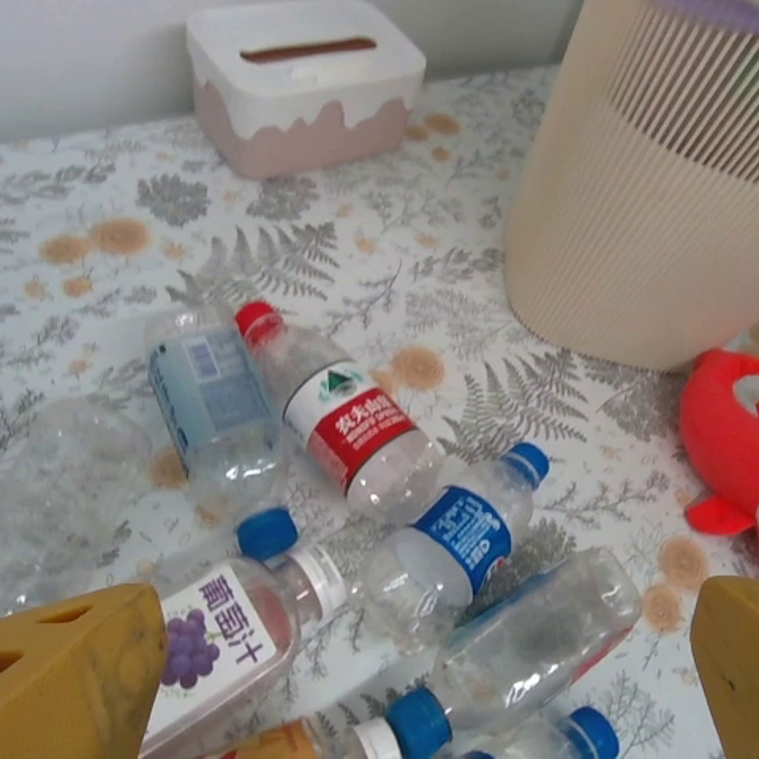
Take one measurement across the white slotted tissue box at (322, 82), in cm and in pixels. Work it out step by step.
Real size: about 20.1 cm
Edge pixels: (195, 99), (423, 70)
Size in the image = sqrt((423 - 195)^2 + (99 - 70)^2) = 230 px
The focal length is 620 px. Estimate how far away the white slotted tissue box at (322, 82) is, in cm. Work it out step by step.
Distance from the camera = focal length * real size / size in the image = 620 * 20.1 / 230 = 54.2 cm
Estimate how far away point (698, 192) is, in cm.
37.5
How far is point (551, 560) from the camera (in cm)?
41.7
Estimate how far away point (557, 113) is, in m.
0.426
